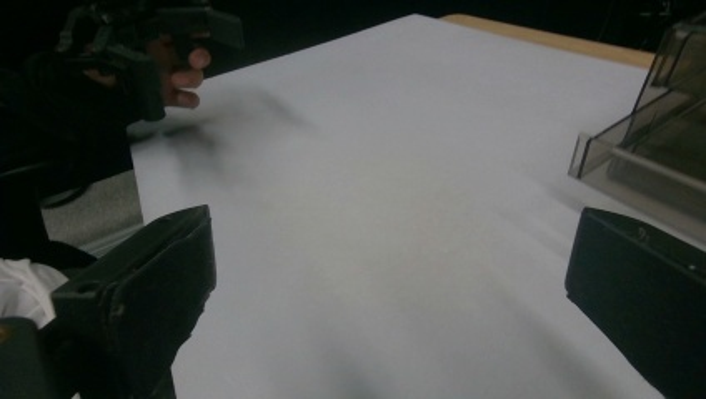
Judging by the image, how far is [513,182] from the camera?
27.2cm

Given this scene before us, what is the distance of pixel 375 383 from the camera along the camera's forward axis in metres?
0.17

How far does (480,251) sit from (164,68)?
341 millimetres

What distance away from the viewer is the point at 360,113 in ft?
1.26

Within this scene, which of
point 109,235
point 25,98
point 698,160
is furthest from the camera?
point 109,235

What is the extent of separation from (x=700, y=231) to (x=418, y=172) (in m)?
0.17

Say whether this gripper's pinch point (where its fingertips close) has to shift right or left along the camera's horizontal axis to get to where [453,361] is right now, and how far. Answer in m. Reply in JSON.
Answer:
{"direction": "right", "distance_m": 0.041}

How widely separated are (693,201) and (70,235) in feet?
4.96

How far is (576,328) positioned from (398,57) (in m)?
0.41

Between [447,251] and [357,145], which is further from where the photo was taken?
[357,145]

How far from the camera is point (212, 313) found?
21.6 centimetres

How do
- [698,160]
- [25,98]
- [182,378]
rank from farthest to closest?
[25,98], [698,160], [182,378]

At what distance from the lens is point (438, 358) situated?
0.587 feet

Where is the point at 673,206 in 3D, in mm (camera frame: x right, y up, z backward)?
(157, -4, -175)

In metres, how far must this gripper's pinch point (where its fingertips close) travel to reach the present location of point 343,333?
0.11

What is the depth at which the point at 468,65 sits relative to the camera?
44.4 centimetres

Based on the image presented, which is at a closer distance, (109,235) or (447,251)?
(447,251)

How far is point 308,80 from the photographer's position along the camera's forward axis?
0.47m

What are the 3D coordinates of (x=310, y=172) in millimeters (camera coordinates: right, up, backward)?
(-36, 24, -315)

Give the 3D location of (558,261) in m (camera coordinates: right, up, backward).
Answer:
(0.122, -0.037, -0.214)

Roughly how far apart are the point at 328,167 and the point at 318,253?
99 millimetres

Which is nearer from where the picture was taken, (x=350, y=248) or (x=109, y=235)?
(x=350, y=248)

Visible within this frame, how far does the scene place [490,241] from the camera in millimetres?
232

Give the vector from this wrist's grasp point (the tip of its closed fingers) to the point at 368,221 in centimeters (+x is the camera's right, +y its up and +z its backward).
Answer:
(0.3, -1.0, -14.7)

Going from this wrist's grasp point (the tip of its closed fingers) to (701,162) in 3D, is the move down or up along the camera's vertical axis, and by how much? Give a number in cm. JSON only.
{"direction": "up", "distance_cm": 2.8}

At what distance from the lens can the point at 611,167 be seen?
193 millimetres

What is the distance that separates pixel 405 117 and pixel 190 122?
0.25 meters
